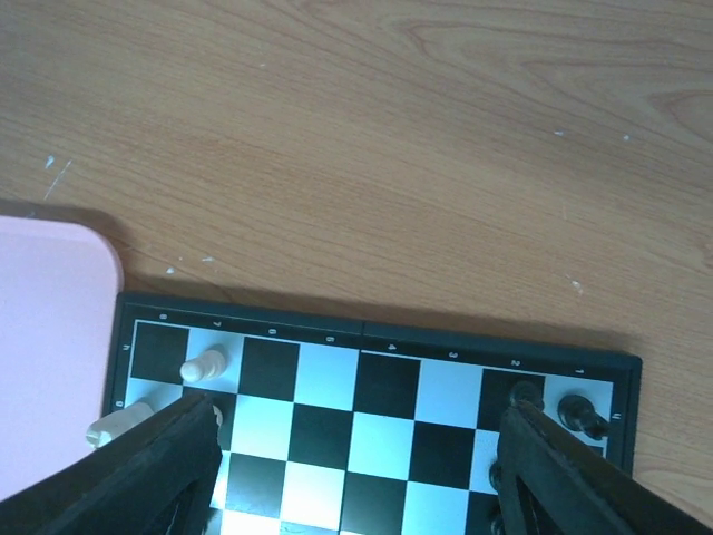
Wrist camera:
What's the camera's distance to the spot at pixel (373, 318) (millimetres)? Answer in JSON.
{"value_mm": 247}

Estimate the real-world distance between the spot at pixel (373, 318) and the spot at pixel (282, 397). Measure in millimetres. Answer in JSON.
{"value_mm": 66}

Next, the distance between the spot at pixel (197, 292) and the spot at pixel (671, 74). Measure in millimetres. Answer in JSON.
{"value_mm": 292}

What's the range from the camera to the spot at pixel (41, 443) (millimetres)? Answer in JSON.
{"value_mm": 262}

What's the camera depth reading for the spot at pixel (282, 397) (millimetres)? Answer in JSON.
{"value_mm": 234}

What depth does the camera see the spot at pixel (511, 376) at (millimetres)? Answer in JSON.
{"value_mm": 222}

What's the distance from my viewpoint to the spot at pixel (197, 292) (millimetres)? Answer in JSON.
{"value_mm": 258}

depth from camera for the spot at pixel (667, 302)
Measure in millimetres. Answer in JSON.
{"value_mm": 231}

